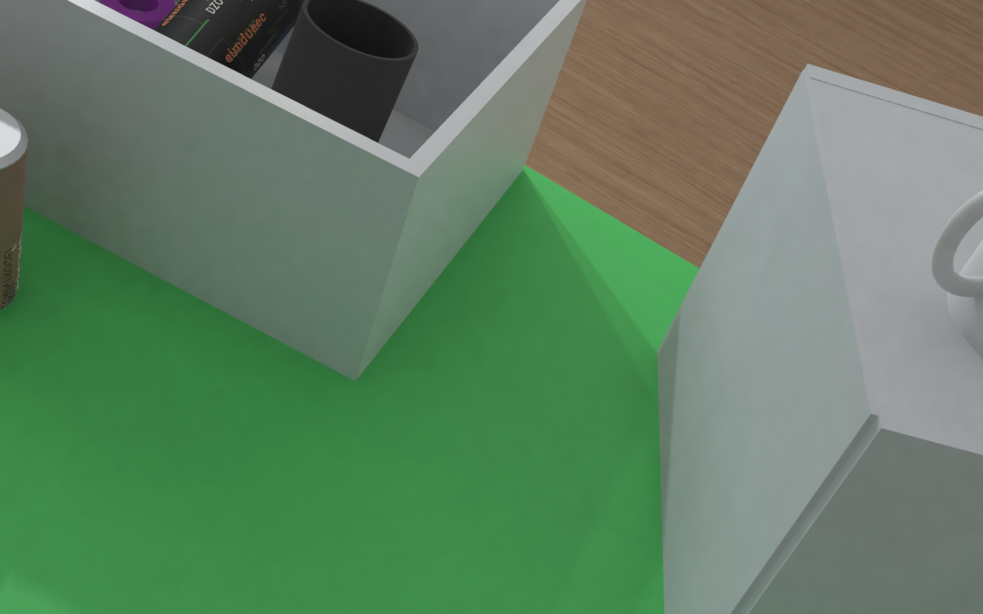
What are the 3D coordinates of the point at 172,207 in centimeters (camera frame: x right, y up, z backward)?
(-20.1, 6.3, -83.0)

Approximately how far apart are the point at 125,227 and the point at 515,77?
10.72 inches

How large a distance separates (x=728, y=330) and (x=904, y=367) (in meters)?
0.203

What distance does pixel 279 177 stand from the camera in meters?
0.782

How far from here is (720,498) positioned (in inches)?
29.20

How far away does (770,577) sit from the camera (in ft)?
2.134

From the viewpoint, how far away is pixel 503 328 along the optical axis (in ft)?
3.051

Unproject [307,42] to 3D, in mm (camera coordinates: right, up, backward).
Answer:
(-119, 171, -854)

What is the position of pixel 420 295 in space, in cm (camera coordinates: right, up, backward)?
(-5.0, 0.8, -92.0)

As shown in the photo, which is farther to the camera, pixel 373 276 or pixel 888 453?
pixel 373 276

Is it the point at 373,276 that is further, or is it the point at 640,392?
the point at 640,392

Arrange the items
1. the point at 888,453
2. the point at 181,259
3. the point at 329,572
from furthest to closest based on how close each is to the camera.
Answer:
the point at 181,259
the point at 329,572
the point at 888,453

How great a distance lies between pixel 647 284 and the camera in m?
1.014

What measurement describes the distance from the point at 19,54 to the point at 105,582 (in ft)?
1.092

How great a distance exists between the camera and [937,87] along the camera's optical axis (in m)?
3.278

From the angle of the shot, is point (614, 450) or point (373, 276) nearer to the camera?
point (373, 276)

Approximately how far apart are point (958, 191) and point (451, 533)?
0.352 metres

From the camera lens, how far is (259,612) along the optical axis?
0.708 m

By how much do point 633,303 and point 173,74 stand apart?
1.280 ft

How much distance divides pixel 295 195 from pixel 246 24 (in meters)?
0.213

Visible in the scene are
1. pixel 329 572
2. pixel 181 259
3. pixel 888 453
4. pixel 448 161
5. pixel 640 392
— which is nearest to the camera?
pixel 888 453

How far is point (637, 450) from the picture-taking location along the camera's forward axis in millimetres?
879

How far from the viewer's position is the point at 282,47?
1090 millimetres
